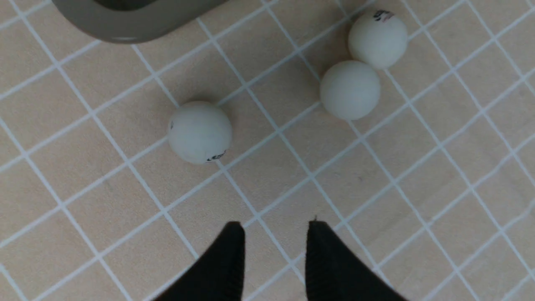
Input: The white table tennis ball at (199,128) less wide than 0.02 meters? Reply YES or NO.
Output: NO
